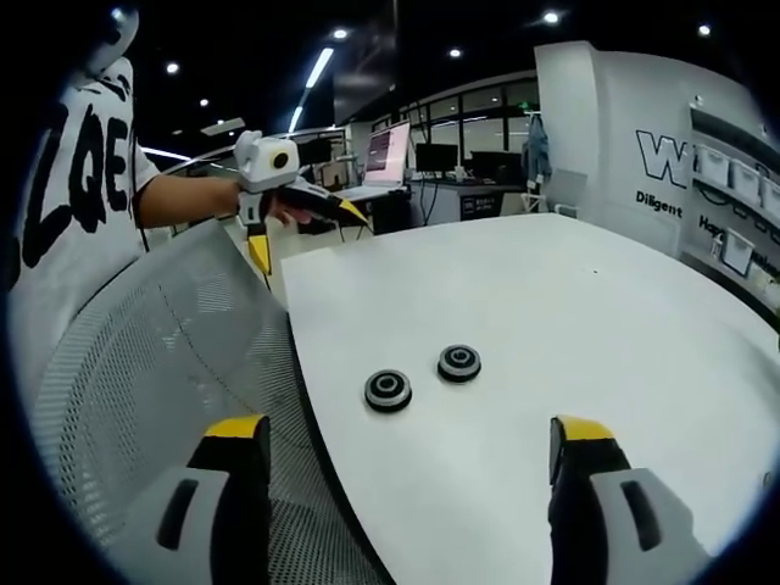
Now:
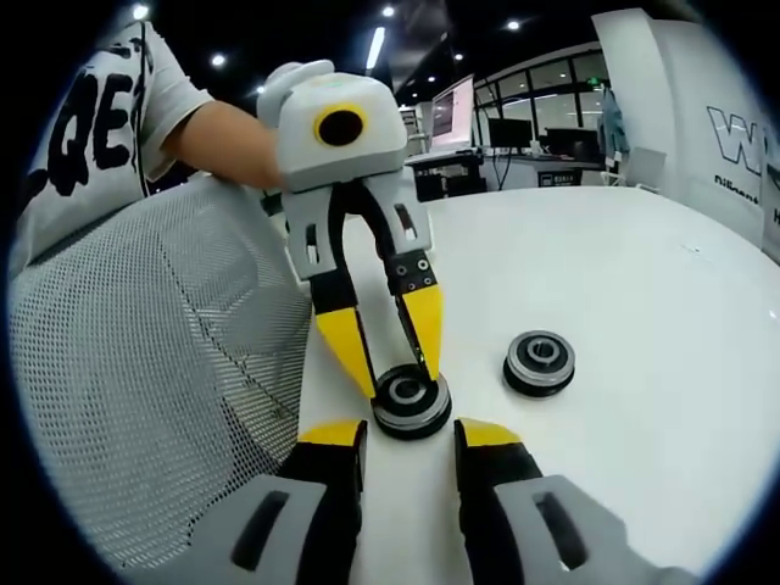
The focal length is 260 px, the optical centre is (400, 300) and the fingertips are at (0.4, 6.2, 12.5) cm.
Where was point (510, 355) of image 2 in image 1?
[440, 359]
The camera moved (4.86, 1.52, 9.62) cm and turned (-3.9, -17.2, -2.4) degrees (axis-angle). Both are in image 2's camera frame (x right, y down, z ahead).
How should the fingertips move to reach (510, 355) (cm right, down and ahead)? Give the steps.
Match in image 1: (440, 359)
Lens distortion: too large to triangulate
Estimated depth ≈ 14.0 cm
Right of the camera ≈ 6.4 cm
Down from the camera ≈ 3.2 cm
Offset = (right, down, depth) − fingertips = (6.4, 3.2, 14.0) − (0.4, 6.2, 12.5) = (6.0, -3.0, 1.5) cm
Would the fingertips close on that exact spot? no
